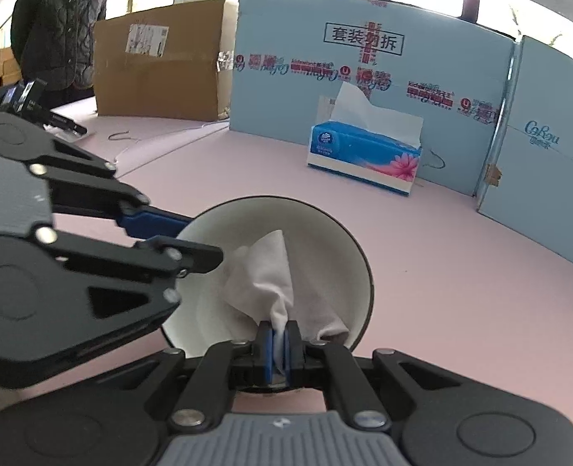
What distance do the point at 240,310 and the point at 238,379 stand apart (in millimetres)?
52

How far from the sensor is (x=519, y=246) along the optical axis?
1.084 feet

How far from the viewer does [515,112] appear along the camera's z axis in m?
0.30

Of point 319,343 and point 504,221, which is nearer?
point 319,343

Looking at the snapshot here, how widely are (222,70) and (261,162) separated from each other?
0.30 m

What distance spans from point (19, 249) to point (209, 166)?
36.1cm

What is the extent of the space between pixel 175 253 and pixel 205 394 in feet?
0.27

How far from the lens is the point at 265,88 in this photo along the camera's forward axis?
0.52 metres

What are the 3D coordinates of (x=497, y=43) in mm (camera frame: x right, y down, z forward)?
(313, -289, 315)

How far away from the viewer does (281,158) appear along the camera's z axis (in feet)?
1.53

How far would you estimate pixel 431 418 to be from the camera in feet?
0.16

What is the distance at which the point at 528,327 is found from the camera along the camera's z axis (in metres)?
0.21

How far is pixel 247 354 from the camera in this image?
10.0cm

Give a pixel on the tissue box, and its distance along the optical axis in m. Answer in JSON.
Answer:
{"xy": [364, 156], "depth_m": 0.398}

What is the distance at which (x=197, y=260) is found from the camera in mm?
141

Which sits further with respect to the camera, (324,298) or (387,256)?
(387,256)

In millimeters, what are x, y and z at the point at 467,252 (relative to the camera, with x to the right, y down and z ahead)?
(200, 19, 300)

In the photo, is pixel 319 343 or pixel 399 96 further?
pixel 399 96
